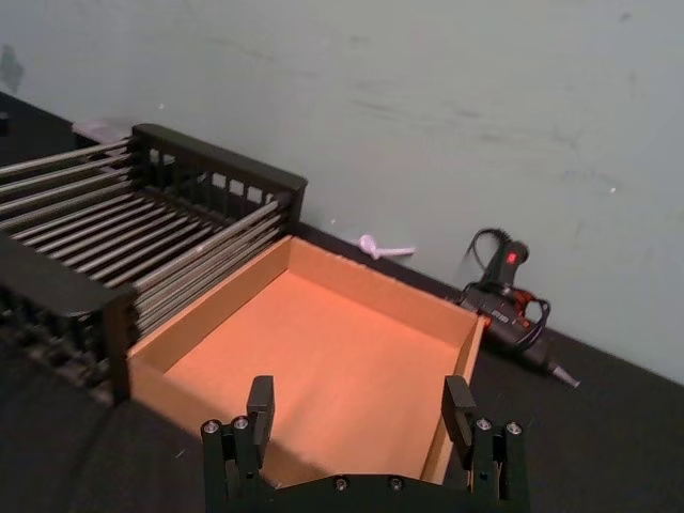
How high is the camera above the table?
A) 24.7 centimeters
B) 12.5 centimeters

A

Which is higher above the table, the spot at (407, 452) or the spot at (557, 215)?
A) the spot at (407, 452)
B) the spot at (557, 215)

B

